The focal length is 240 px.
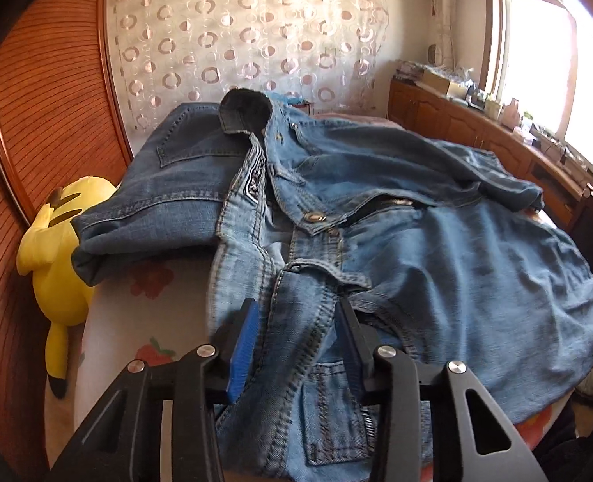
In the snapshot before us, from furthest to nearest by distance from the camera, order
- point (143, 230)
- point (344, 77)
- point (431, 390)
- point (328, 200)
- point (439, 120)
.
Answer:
point (344, 77) > point (439, 120) > point (328, 200) > point (143, 230) > point (431, 390)

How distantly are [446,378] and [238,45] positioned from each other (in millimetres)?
2061

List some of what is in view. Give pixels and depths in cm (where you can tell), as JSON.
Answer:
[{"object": "bed", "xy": [146, 298], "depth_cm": 16.0}, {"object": "yellow plush toy", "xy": [56, 235]}, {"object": "pants", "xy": [379, 235], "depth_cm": 19.0}]

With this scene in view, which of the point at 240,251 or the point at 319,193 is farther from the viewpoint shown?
the point at 319,193

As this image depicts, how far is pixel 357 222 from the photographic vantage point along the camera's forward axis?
205mm

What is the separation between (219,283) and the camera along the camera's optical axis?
0.131 meters

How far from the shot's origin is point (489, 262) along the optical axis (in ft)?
0.559

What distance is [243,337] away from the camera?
86 millimetres

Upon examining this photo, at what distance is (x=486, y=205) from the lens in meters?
0.226

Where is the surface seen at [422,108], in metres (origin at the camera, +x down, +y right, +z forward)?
(-1.062, 0.998, 1.523)

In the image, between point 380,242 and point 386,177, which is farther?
point 386,177

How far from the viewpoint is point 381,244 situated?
0.184 metres

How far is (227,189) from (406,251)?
14.4 cm

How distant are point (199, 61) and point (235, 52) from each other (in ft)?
0.942

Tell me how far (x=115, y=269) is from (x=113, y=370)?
7.7 cm

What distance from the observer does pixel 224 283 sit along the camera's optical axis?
0.435 ft

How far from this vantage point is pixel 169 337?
0.140m

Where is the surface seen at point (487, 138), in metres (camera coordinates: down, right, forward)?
(-0.633, 1.156, 1.023)
